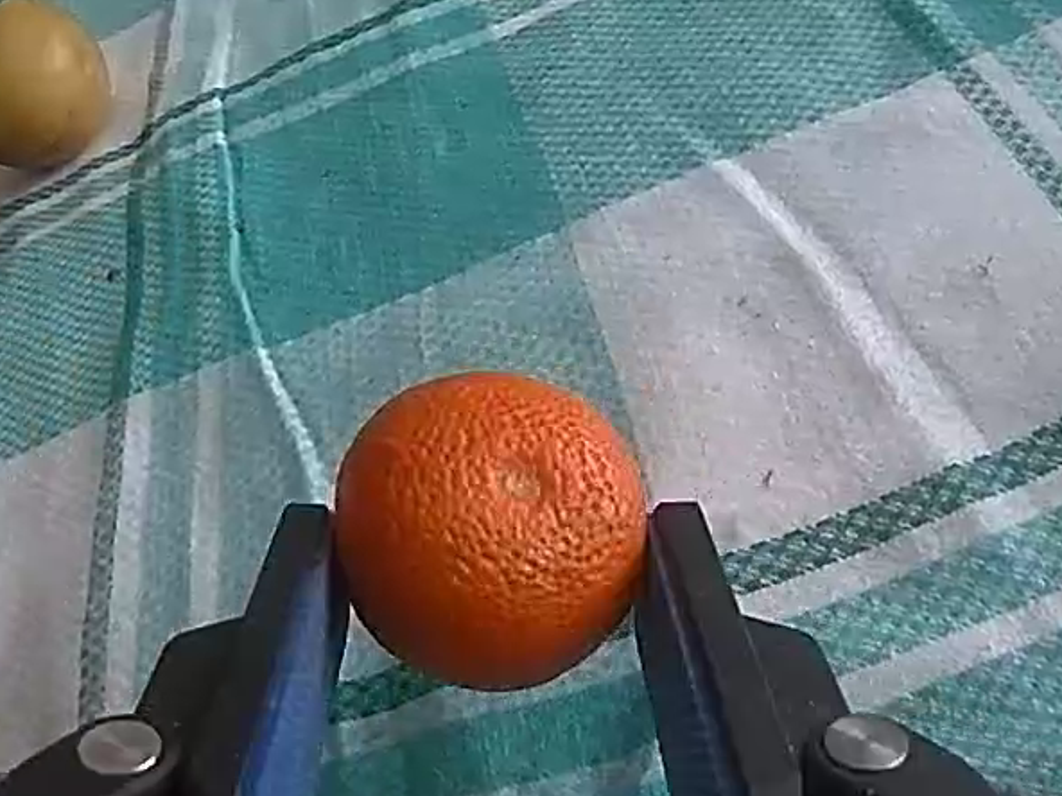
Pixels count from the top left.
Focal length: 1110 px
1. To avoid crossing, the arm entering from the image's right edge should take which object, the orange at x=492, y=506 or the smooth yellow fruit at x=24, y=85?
the orange
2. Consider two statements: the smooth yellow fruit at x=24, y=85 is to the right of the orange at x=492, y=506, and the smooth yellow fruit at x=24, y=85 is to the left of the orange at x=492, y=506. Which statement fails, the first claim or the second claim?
the first claim
